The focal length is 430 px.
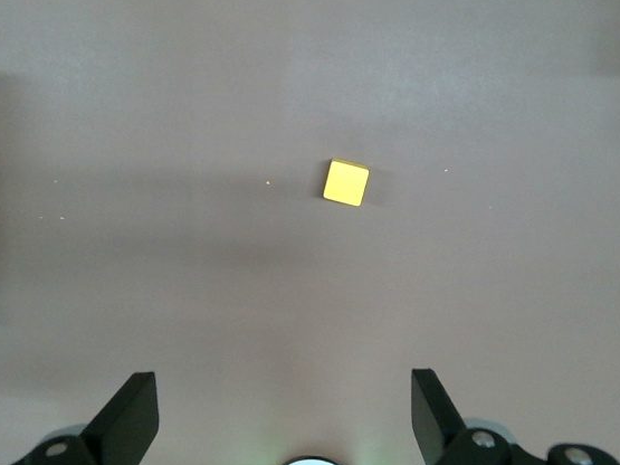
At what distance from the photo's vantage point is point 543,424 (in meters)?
0.677

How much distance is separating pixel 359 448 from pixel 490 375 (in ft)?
0.803

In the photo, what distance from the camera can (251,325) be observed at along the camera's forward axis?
67.1 centimetres

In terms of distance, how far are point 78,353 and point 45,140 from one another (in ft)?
1.122

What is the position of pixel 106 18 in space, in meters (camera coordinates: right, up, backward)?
(-0.273, 0.287, -0.569)

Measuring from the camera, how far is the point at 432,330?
2.136ft

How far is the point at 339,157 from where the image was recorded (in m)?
0.596

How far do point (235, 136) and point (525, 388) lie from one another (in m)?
0.577

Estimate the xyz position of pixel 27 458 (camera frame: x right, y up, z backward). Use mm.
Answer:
(-67, -54, -104)

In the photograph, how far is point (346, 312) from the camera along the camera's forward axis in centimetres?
65.4

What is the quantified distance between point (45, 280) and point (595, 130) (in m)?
0.828

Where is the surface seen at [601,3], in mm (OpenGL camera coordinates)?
(363, 285, -523)

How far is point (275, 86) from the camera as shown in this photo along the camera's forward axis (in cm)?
57.8

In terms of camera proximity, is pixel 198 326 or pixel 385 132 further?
pixel 198 326

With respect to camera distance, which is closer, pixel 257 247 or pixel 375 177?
pixel 375 177

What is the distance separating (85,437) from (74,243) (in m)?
0.619

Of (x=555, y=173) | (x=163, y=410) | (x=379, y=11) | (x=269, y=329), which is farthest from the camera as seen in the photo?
(x=163, y=410)

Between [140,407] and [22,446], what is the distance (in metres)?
0.833

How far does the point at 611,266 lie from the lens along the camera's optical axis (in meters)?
0.606

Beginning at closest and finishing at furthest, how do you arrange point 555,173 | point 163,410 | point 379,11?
1. point 379,11
2. point 555,173
3. point 163,410

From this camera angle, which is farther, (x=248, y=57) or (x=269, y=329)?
(x=269, y=329)

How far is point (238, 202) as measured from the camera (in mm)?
623

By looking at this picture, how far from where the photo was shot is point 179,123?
59.9 cm
